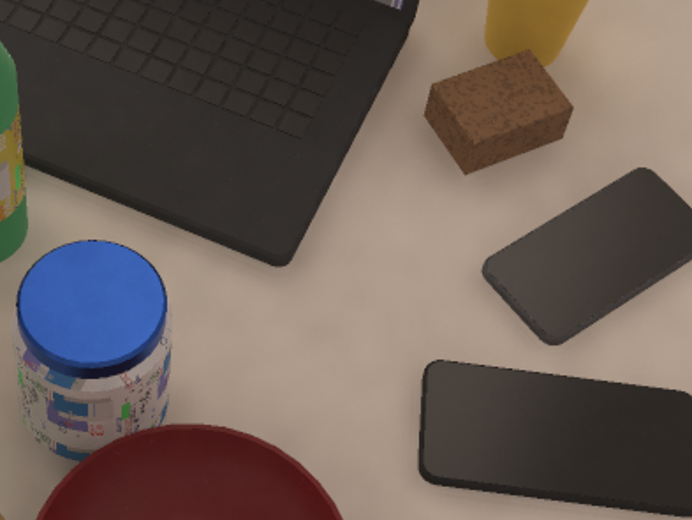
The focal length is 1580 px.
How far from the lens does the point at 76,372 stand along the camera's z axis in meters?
0.77

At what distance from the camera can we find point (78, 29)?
1.01m

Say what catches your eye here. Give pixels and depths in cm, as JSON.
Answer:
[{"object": "phone", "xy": [560, 438], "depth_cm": 88.8}]

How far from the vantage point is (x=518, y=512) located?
2.852ft

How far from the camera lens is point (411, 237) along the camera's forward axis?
0.96 metres

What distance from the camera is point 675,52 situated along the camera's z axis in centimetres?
107.3

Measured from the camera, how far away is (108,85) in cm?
98.4

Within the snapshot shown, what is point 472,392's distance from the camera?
2.945 feet
